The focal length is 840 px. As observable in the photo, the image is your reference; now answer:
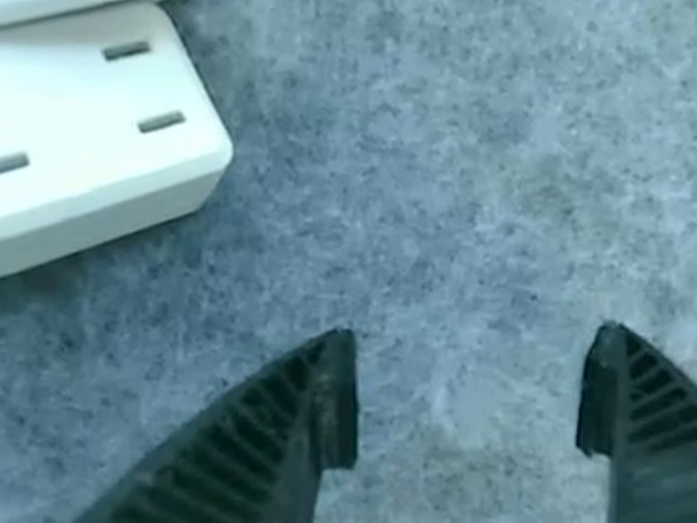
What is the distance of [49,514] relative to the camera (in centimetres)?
15.5

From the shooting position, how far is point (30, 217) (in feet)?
0.38

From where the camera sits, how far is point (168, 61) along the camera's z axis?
12.6cm

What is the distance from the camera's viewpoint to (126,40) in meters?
0.12

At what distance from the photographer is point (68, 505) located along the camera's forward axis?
155 mm

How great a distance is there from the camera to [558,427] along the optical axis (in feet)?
0.49

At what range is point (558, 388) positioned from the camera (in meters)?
0.15
